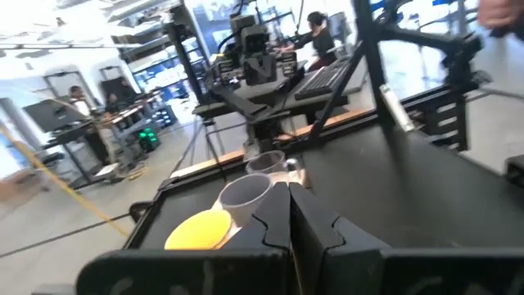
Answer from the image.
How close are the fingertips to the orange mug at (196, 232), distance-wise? 10.4 inches from the fingertips.
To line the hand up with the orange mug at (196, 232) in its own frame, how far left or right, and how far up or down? Go 3.8 inches left and 6.3 inches down.
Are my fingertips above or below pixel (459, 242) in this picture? The fingertips appear above pixel (459, 242) in the picture.
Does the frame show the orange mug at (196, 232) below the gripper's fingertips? Yes.
